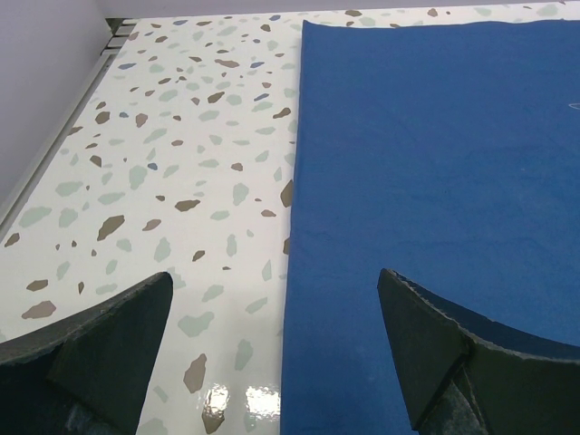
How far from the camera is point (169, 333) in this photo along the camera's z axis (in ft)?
0.70

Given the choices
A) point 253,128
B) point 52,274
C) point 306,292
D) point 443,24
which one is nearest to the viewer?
point 306,292

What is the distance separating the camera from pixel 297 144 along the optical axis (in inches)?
11.66

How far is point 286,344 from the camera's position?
20.3 centimetres

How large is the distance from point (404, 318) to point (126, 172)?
0.26 meters

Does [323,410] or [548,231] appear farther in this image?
[548,231]

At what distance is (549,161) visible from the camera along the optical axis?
0.27m

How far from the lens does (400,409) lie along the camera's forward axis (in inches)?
7.06

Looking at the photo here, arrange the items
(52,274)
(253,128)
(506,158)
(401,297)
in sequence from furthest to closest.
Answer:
(253,128)
(506,158)
(52,274)
(401,297)

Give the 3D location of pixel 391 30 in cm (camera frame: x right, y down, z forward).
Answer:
(10.5, -20.9, 38.5)

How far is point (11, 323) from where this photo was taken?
0.22 metres

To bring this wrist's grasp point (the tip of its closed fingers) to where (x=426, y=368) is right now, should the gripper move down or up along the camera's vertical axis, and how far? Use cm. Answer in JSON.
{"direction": "down", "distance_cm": 1.8}

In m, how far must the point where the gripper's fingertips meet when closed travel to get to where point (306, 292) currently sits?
0.08

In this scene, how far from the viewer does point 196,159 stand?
0.980 feet

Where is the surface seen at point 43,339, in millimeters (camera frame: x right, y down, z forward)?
(-59, 28, 82)

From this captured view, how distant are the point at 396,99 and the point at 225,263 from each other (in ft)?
0.70

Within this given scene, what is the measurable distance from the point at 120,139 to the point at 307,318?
0.24 m

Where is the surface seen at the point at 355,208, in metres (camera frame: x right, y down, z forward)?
(0.043, -0.008, 0.254)

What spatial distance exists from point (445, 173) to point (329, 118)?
0.359 ft

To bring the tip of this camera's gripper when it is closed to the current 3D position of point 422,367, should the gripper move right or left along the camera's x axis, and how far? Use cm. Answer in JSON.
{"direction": "right", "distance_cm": 4.5}

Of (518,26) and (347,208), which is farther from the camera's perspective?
(518,26)

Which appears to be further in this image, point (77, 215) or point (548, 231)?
point (77, 215)

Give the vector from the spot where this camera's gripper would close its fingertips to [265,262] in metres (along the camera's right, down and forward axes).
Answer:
(-0.013, 0.004, 0.090)

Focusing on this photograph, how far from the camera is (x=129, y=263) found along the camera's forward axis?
0.800ft

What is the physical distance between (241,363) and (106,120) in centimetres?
27.0

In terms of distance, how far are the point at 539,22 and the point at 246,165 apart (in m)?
0.36

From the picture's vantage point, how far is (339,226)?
24.7 cm
